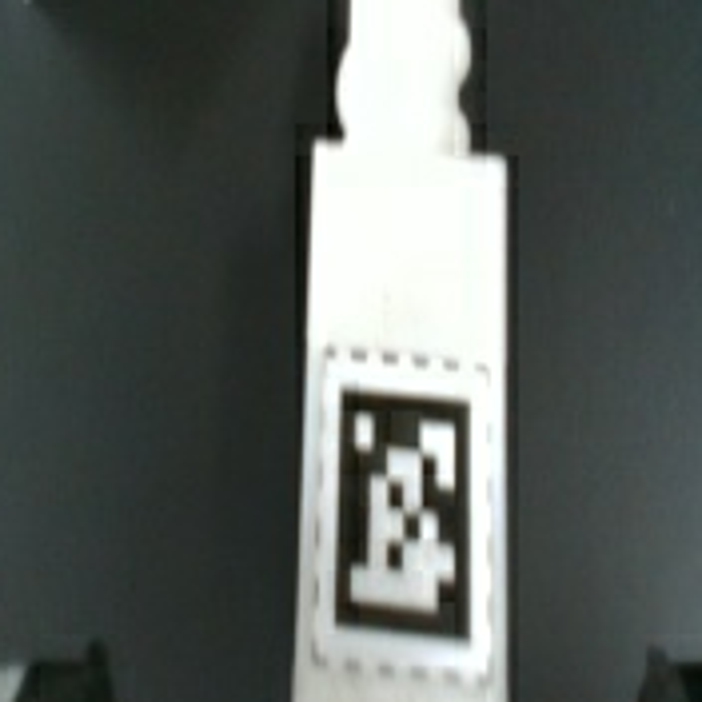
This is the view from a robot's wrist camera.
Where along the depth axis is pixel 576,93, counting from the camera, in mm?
The depth is 137 millimetres.

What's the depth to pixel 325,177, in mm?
Pixel 325,177 sits about 100 millimetres away.

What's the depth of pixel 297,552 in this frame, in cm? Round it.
Depth: 12 centimetres.

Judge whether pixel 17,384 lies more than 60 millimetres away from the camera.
yes

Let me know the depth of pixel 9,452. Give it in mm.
Depth: 122 millimetres.

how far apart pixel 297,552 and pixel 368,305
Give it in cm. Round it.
Around 4 centimetres.

